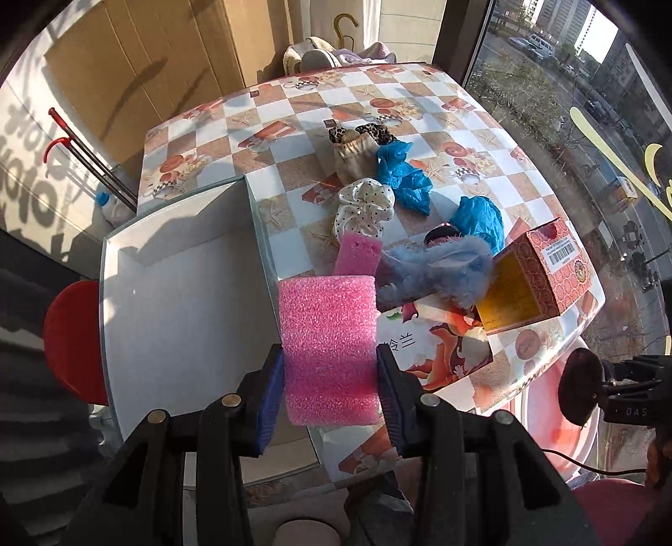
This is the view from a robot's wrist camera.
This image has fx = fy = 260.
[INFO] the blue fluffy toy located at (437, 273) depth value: 234 mm
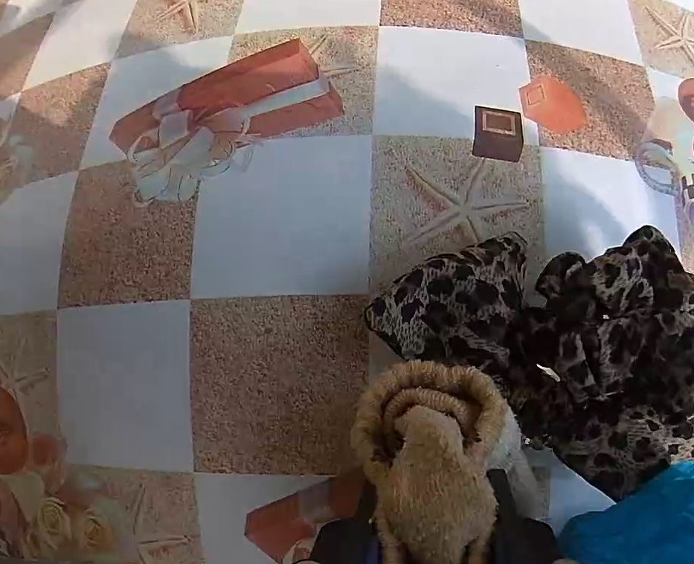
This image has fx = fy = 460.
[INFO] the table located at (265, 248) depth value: 165 mm
